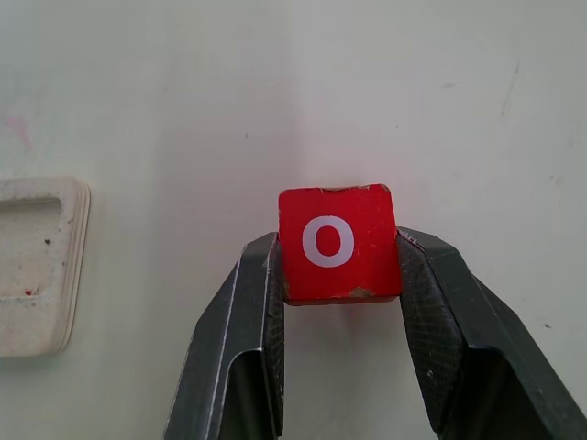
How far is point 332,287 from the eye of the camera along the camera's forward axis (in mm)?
90

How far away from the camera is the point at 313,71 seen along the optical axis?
132 mm

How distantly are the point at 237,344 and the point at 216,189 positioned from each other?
0.236ft

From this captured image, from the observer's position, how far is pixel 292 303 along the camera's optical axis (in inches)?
3.70

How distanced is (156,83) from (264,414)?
12.2 centimetres

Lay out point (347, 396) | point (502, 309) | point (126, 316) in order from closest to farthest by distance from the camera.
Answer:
1. point (502, 309)
2. point (347, 396)
3. point (126, 316)

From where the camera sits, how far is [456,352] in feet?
0.19

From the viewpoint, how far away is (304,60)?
0.13m

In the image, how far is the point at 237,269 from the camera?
7.7 cm

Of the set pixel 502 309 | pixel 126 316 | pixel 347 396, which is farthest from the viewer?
pixel 126 316

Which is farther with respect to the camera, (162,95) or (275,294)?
(162,95)

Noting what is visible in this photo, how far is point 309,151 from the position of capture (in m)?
0.12

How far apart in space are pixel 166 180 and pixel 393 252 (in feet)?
0.26

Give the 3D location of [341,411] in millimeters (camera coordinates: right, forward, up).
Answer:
(13, 87, -46)

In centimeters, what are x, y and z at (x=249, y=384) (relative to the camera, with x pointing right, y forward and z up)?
(-0.7, 6.2, -2.8)

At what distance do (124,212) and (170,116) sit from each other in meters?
0.04

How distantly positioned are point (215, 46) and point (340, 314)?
0.11 metres

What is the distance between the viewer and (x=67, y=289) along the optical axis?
114mm

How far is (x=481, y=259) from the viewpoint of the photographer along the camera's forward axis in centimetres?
11.0

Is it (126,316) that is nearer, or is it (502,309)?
(502,309)

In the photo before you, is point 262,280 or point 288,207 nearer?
point 262,280

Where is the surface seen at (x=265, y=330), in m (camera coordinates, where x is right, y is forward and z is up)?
(-0.004, 0.062, -0.019)

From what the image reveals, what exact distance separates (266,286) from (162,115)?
9.1 centimetres
